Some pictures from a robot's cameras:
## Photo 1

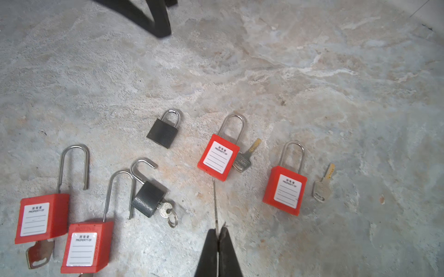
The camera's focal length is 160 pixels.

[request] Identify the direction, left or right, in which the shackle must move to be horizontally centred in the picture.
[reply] Right
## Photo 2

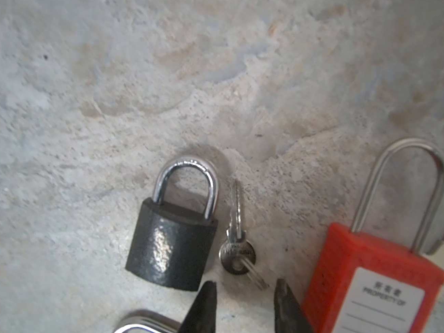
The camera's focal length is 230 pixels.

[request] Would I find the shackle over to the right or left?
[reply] Right
